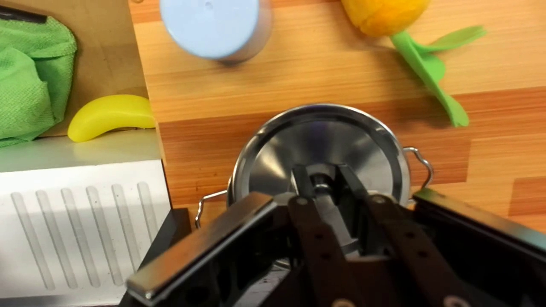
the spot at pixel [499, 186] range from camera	0.214 meters
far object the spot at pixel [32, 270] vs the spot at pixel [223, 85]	the spot at pixel [32, 270]
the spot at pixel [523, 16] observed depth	0.179 meters
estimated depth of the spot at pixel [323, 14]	0.180 meters
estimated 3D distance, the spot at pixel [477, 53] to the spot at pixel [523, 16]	0.029 meters
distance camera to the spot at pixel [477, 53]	0.186 meters
